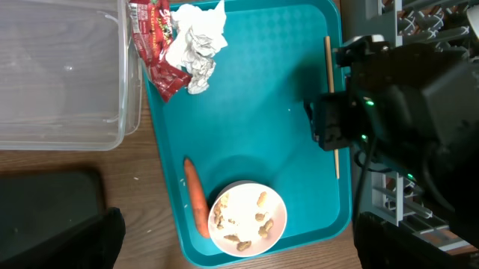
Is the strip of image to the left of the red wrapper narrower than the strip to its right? Yes.
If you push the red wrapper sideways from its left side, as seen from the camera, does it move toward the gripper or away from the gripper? Toward the gripper.
